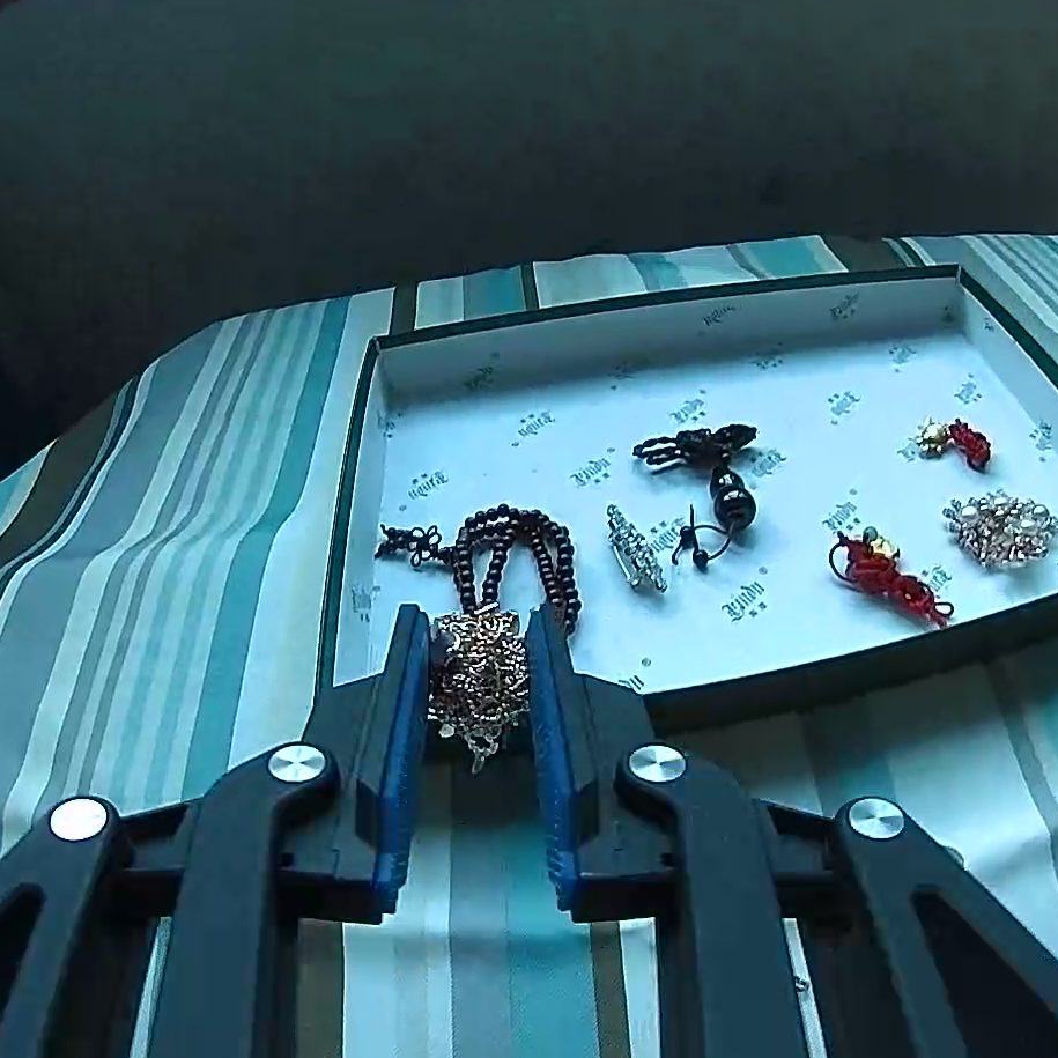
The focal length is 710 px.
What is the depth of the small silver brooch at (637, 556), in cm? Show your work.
Physical span ≈ 4.0 cm
Edges: (612, 504), (655, 593)
Span in the image = √((655 - 612)² + (593 - 504)²) = 99 px
Distance from the camera = focal length × physical span / span in the image = 710 × 4.0 / 99 = 28.7 cm
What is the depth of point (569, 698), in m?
0.090
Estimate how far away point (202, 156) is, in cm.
64.4
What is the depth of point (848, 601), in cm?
23.8
